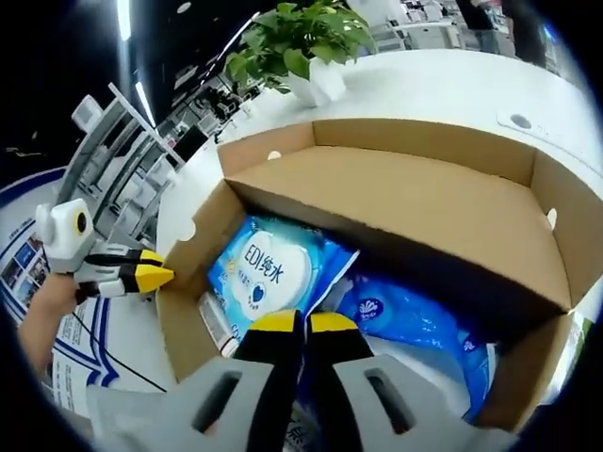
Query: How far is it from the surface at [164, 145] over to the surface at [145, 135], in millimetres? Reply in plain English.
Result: The distance of the surface at [164, 145] from the surface at [145, 135] is about 256 mm.
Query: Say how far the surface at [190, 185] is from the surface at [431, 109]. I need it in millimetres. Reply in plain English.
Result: The straight-line distance between the surface at [190, 185] and the surface at [431, 109] is 814 mm.
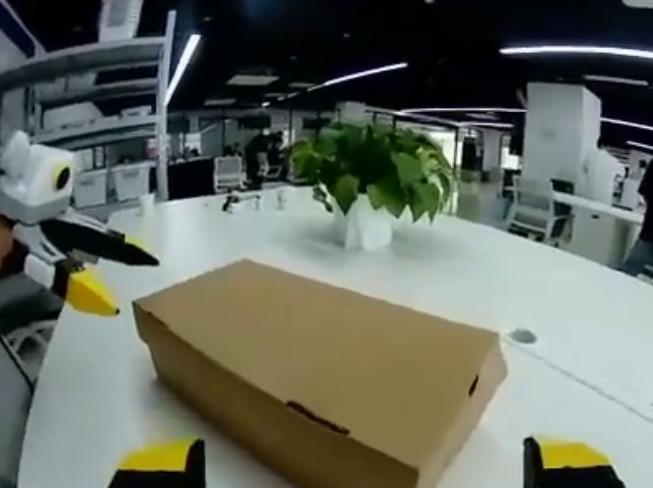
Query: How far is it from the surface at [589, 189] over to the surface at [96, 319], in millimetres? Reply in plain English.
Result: The distance of the surface at [589, 189] from the surface at [96, 319] is about 5651 mm.
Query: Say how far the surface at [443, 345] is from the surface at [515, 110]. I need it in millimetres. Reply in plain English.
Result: The straight-line distance between the surface at [443, 345] and the surface at [515, 110] is 6180 mm.
